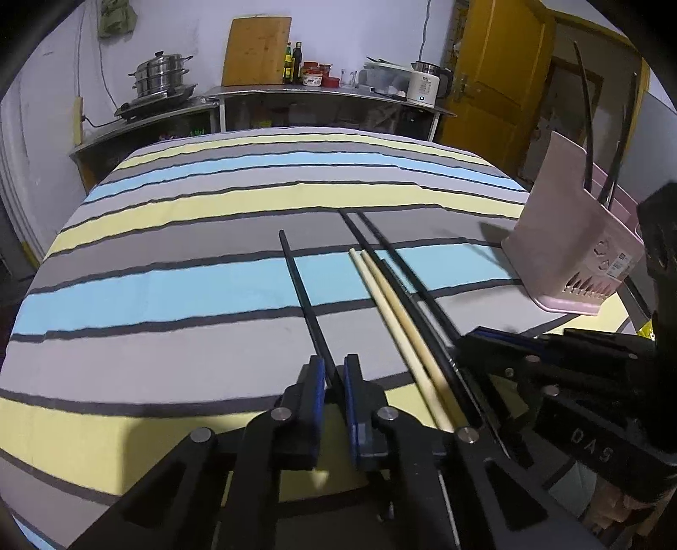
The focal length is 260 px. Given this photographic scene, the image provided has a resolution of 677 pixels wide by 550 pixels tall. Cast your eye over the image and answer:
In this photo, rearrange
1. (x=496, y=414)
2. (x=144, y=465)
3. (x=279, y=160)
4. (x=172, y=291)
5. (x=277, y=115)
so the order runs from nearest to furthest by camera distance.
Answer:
(x=144, y=465) < (x=496, y=414) < (x=172, y=291) < (x=279, y=160) < (x=277, y=115)

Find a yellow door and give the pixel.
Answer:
(499, 83)

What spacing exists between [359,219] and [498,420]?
0.600 ft

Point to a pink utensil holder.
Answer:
(580,237)

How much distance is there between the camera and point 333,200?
231mm

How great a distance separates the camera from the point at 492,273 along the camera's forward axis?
0.194 m

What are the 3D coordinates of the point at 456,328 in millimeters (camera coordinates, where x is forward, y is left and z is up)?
(153, -77, -21)

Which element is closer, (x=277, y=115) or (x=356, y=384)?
(x=356, y=384)

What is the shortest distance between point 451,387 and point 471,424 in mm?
25

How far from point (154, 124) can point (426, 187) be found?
1178 millimetres

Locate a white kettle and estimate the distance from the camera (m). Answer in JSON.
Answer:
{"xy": [427, 87], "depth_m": 0.856}

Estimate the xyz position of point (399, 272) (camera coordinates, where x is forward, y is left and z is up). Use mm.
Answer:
(178, -45, 17)

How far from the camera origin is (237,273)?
161 millimetres

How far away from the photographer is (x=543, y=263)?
17.4cm

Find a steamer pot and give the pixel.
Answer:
(161, 78)

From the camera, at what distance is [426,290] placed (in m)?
0.171

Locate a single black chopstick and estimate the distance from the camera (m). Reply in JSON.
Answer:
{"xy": [303, 288], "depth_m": 0.160}

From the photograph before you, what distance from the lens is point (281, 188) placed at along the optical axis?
236 millimetres

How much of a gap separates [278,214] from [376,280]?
102 mm

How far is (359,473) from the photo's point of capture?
0.318 feet

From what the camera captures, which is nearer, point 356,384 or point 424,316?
point 356,384

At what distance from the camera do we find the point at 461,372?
13.2cm

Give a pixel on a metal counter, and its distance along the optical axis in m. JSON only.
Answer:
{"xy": [295, 91], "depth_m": 0.794}
